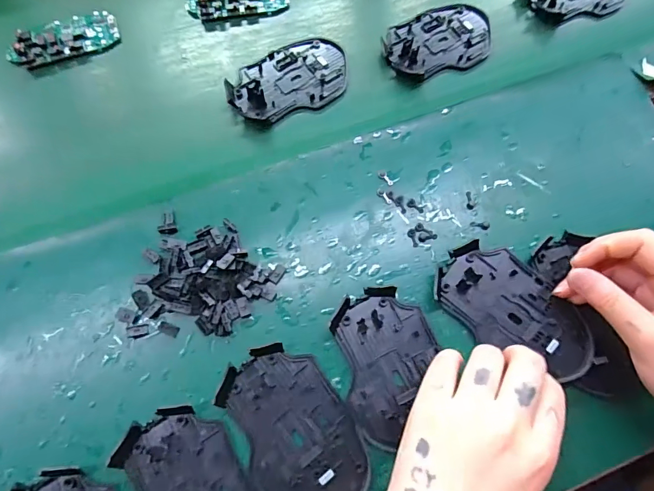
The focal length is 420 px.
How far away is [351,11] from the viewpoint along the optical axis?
0.42m

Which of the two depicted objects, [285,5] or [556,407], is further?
[285,5]

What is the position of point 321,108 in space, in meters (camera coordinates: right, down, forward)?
(-0.005, -0.123, 0.378)

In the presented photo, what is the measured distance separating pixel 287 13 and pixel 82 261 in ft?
0.99

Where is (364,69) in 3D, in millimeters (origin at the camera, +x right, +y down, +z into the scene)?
(35, -164, 392)

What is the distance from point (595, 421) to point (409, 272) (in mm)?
417

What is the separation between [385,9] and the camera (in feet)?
1.37

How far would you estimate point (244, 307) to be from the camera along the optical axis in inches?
12.12

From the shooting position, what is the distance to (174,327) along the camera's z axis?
0.999 feet

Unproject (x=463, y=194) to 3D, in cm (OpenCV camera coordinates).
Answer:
(11.2, -4.2, 34.6)

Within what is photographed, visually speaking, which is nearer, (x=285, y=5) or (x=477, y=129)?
(x=477, y=129)

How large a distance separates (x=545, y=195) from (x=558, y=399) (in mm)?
179

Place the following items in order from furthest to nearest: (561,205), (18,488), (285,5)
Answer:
(285,5) > (561,205) > (18,488)

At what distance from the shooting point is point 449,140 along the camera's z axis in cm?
36.4

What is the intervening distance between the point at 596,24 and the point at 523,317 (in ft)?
1.07

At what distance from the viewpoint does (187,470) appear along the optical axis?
0.27 meters

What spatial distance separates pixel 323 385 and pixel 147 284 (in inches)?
5.85

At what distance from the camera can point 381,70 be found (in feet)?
1.29

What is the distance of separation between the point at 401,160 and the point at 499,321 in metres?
0.15

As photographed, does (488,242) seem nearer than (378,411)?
No

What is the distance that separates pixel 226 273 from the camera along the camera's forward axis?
1.021 ft

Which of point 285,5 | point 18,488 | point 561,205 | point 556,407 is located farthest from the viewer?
point 285,5

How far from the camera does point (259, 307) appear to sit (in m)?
0.31
